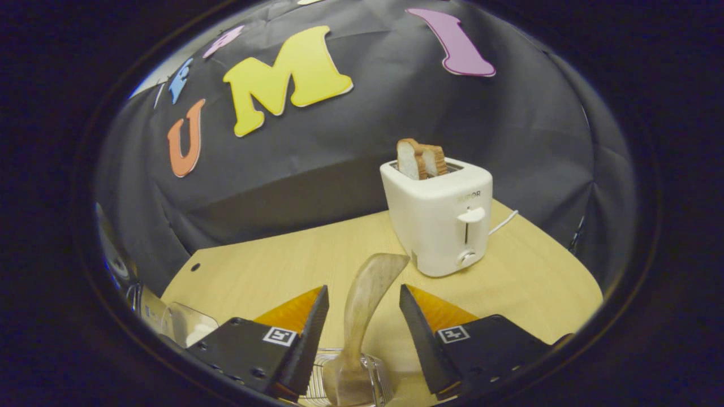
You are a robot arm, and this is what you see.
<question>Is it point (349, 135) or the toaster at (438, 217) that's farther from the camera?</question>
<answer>point (349, 135)</answer>
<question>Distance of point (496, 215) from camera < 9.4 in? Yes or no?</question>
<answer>no</answer>
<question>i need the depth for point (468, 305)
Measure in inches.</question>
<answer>7.3 in</answer>
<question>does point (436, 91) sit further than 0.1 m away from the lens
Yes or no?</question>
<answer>yes</answer>
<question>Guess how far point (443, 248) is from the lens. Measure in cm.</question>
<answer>22.5 cm</answer>
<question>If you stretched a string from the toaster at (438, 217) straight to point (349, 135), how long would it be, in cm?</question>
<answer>28.8 cm</answer>
